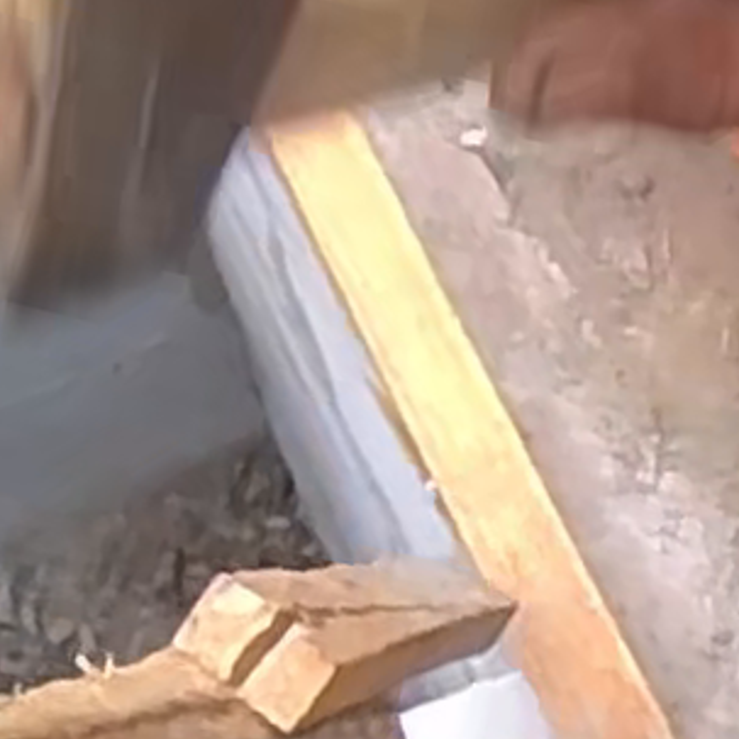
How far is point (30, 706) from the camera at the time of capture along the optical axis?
305 mm

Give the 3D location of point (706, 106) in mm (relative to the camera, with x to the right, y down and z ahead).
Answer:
(48, -38, 250)

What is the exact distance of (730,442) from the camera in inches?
26.81

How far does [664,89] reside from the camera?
0.818 ft

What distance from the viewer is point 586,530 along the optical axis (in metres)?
0.676

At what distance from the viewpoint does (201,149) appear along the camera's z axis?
19.4 centimetres

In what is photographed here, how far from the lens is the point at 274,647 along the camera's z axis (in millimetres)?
379

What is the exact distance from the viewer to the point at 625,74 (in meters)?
0.247

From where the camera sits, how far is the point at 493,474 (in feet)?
2.032

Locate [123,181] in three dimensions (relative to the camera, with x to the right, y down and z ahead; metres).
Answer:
(-0.025, -0.019, 0.188)

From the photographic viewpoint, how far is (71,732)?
0.307 meters

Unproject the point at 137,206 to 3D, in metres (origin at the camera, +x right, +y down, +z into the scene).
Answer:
(-0.024, -0.017, 0.192)
